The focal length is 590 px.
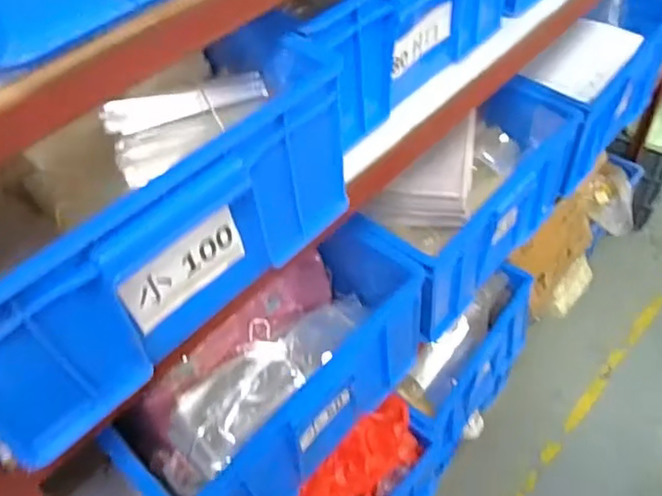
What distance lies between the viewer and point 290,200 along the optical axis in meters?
0.497

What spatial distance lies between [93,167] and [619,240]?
1.464 meters

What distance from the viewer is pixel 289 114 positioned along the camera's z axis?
1.433ft

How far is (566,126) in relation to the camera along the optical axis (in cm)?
94.7

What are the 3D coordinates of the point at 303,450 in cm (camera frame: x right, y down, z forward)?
(-3.5, 26.5, 79.7)

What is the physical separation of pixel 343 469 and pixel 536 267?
26.07 inches

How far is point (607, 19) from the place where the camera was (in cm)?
110.0

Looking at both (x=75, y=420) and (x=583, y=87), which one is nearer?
(x=75, y=420)

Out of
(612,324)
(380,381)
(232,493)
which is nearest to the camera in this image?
(232,493)

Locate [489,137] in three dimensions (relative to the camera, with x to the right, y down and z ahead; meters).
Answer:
(0.293, -0.204, 1.068)

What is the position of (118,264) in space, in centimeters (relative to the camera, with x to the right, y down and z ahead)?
(-13.1, 1.0, 37.8)

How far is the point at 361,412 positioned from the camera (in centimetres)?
88.7

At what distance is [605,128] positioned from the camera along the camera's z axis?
1.080 m

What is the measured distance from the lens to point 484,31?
699 millimetres

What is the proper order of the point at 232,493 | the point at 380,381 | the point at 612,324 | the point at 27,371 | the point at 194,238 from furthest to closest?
1. the point at 612,324
2. the point at 380,381
3. the point at 232,493
4. the point at 194,238
5. the point at 27,371

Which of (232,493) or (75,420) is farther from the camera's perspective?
(232,493)

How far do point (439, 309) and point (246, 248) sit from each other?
18.90 inches

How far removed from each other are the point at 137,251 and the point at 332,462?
2.141 feet

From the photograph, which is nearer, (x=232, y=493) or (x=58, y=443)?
(x=58, y=443)

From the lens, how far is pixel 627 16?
110.2 cm

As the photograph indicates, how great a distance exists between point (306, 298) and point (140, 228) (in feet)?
1.787

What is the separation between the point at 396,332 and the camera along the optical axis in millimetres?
823

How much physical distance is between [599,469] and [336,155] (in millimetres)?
1214
